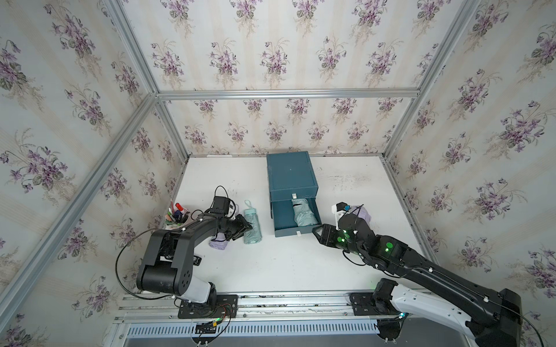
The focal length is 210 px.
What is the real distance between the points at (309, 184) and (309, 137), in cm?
45.0
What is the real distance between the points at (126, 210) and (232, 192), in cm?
43.6
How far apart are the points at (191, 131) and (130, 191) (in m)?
0.451
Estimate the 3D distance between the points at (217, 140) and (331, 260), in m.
0.847
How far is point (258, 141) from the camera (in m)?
1.200
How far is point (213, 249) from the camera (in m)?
0.871
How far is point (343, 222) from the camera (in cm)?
57.9
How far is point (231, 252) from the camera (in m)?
1.007
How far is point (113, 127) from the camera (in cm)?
73.6
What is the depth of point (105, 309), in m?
0.695
